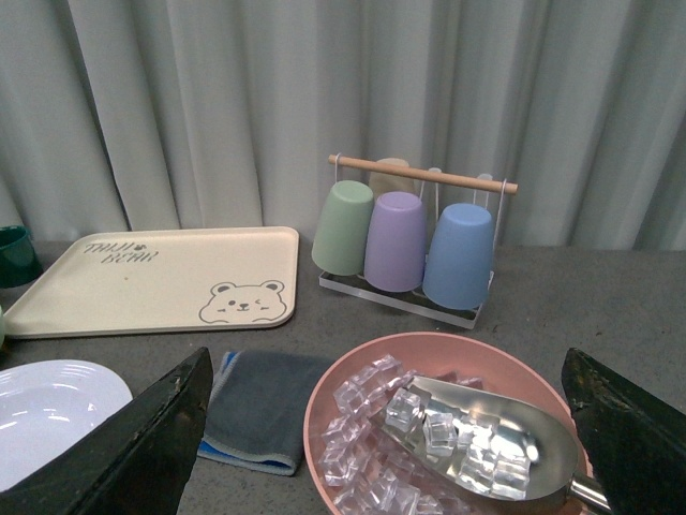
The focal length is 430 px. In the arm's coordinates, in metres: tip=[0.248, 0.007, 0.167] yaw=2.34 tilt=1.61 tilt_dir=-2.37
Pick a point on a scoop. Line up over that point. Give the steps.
Scoop: at (482, 441)
Where the gripper would land: below the image
Error right in the image ≈ 0.087 m
Error up in the image ≈ 0.136 m
Image right, in the arm's axes = (cos(yaw), sin(yaw)) = (cos(2.34), sin(2.34)) = (-0.696, 0.718)
Image up, in the arm's axes = (-sin(yaw), cos(yaw)) = (-0.718, -0.696)
Move = error right × image right + error up × image up = 0.087 × (-0.696, 0.718) + 0.136 × (-0.718, -0.696) = (-0.158, -0.032) m
New position = tip + move = (0.248, 0.007) + (-0.158, -0.032) = (0.090, -0.025) m
Length of the move = √((-0.158)² + (-0.032)²) = 0.161 m
Already lined up (within 0.02 m)? 0.161 ≥ 0.02, so no
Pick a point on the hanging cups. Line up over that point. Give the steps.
Hanging cups: at (396, 241)
Where the gripper would land: below the image
Error right in the image ≈ 0.047 m
Error up in the image ≈ 0.375 m
Image right, in the arm's axes = (cos(yaw), sin(yaw)) = (cos(2.34), sin(2.34)) = (-0.696, 0.718)
Image up, in the arm's axes = (-sin(yaw), cos(yaw)) = (-0.718, -0.696)
Move = error right × image right + error up × image up = 0.047 × (-0.696, 0.718) + 0.375 × (-0.718, -0.696) = (-0.302, -0.227) m
New position = tip + move = (0.248, 0.007) + (-0.302, -0.227) = (-0.054, -0.220) m
Length of the move = √((-0.302)² + (-0.227)²) = 0.378 m
Already lined up (within 0.02 m)? 0.378 ≥ 0.02, so no
